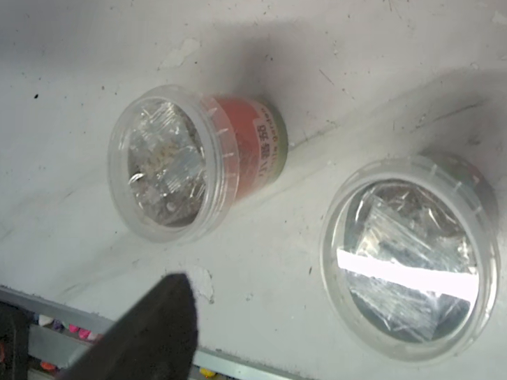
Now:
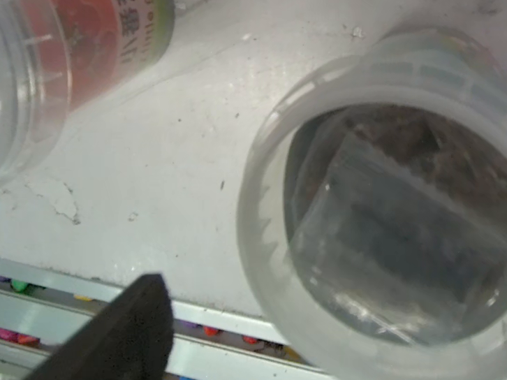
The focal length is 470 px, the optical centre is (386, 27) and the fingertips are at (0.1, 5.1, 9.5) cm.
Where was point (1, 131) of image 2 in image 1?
[205, 205]
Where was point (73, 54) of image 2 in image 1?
[240, 165]
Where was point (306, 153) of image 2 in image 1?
[355, 215]
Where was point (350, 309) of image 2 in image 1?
[381, 315]
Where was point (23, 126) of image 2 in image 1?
[214, 203]
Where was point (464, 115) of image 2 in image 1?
[431, 186]
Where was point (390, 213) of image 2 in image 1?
[398, 248]
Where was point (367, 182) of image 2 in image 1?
[386, 227]
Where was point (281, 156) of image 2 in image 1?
[343, 214]
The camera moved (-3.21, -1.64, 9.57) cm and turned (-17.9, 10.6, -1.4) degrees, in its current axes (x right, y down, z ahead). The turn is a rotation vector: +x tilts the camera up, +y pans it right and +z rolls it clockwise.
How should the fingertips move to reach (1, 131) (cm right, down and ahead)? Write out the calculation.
In image 1: (205, 205)
Lens distortion: small
Without the rotation = (205, 205) rotated by (17.9, -10.6, 1.4) degrees = (110, 53)
Parallax in x = 110 - 1 = 109 px
Pixels from centre = 110 - 386 = -276 px
Depth = (focal length × move right - pixels from centre × move ahead) / parallax = (470 × (-3.21) - (-276) × 9.57) / 109 = (-1508.7 - (-2641.32)) / 109 = 1132.62 / 109 = 10.4 cm
Right of the camera = (x - centre x) × depth / focal length = (1 - 386) × 10.4 / 470 = -8.5 cm
Down from the camera = (y - centre y) × depth / focal length = (131 - 27) × 10.4 / 470 = 2.3 cm
From the fingertips = (right, down, depth) - fingertips = (-8.5, 2.3, 10.4) - (0.1, 5.1, 9.5) = (-8.6, -2.8, 0.9) cm
Is that point where the fingertips would close? no
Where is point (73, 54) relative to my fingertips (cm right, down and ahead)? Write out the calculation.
In image 1: (240, 165)
Lens distortion: small
Without the rotation = (240, 165) rotated by (17.9, -10.6, 1.4) degrees = (144, 14)
Parallax in x = 144 - 73 = 71 px
Pixels from centre = 144 - 386 = -242 px
Depth = (focal length × move right - pixels from centre × move ahead) / parallax = (470 × (-3.21) - (-242) × 9.57) / 71 = (-1508.7 - (-2315.94)) / 71 = 807.24 / 71 = 11.4 cm
Right of the camera = (x - centre x) × depth / focal length = (73 - 386) × 11.4 / 470 = -7.6 cm
Down from the camera = (y - centre y) × depth / focal length = (54 - 27) × 11.4 / 470 = 0.7 cm
From the fingertips = (right, down, depth) - fingertips = (-7.6, 0.7, 11.4) - (0.1, 5.1, 9.5) = (-7.7, -4.4, 1.9) cm
Is that point where the fingertips would close? no
